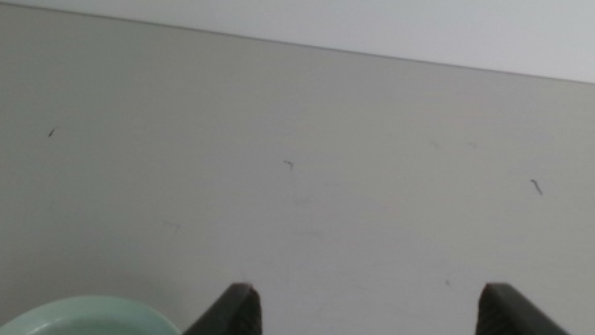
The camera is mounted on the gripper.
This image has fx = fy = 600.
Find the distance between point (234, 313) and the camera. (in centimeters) 9.9
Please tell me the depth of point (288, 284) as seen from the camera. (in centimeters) 48.0
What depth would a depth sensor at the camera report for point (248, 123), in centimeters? 57.7
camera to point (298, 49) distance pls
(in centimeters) 62.0
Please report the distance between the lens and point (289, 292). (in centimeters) 47.6
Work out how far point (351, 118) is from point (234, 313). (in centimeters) 47.8
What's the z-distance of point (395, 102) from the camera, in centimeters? 57.1
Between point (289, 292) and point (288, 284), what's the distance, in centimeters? 0.7
